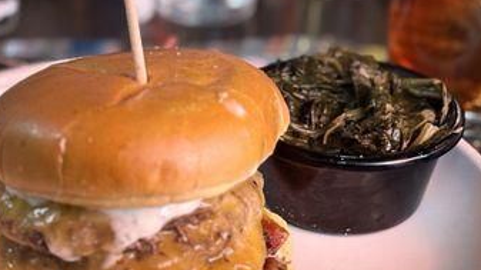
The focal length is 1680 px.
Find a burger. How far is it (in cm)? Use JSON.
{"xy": [133, 202], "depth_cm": 55.7}
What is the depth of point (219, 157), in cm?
56.6
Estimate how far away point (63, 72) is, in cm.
59.7
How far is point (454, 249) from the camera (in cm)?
65.9
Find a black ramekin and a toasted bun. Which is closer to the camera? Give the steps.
Black ramekin: at (353, 182), depth: about 65.3 cm
Toasted bun: at (133, 130), depth: about 55.9 cm
Compare the depths: 55.9 < 65.3
Closer: toasted bun
